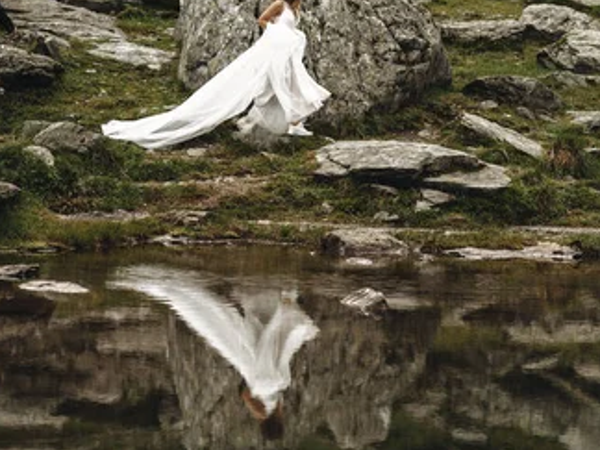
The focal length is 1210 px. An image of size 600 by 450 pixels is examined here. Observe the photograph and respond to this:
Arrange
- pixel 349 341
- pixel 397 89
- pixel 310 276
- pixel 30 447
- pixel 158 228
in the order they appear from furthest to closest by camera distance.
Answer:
pixel 397 89, pixel 158 228, pixel 310 276, pixel 349 341, pixel 30 447

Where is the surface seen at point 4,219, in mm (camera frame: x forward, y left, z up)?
(16562, 4013, 79)

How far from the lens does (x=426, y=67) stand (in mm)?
26564

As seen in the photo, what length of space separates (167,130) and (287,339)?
40.0 feet

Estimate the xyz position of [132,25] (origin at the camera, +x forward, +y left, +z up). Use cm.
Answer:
(3183, 442, 528)

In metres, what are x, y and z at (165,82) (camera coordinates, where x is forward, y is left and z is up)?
(27.05, 3.01, 3.19)

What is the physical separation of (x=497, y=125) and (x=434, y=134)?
4.32ft

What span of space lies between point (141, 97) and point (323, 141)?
4.67 metres

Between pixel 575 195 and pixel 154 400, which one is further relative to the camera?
pixel 575 195

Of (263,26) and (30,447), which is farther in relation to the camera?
(263,26)

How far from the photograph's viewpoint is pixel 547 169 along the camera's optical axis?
22486 millimetres

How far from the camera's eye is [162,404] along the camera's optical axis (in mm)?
9171

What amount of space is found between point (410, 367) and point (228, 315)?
2.50m

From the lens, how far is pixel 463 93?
27.4 m

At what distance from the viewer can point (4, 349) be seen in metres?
10.6

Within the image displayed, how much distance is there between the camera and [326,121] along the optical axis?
24.6 metres

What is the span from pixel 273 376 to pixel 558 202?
11900mm

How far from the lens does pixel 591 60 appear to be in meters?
30.2

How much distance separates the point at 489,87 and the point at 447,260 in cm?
1078

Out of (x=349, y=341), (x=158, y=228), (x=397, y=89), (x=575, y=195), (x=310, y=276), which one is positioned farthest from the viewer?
(x=397, y=89)

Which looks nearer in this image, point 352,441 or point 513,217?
point 352,441

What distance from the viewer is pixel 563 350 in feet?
38.2

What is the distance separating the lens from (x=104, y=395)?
9.35 metres
